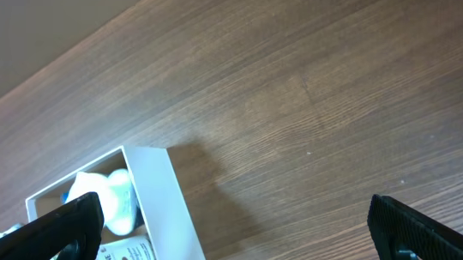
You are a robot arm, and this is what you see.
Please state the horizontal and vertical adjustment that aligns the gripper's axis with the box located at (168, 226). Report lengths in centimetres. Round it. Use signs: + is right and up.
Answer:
[-10, -23]
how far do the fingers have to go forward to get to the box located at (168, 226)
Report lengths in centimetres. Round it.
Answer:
19
